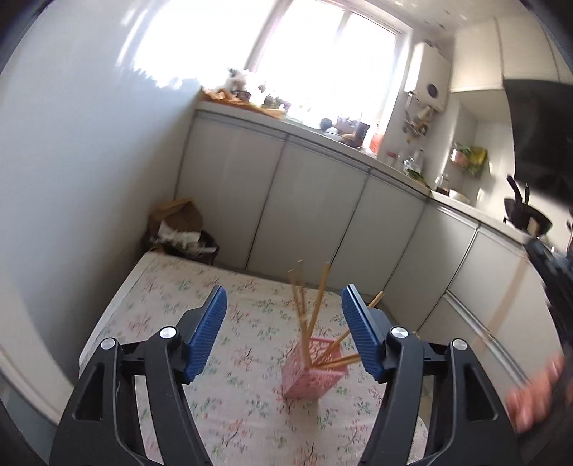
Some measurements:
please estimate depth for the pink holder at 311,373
26.5 centimeters.
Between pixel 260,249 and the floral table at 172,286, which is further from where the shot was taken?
Pixel 260,249.
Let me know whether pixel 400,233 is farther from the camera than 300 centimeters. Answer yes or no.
No.
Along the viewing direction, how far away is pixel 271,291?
56.3 centimeters.
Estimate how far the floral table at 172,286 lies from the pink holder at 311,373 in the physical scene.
35.2 centimeters.
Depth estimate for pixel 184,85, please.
54.1 centimeters.
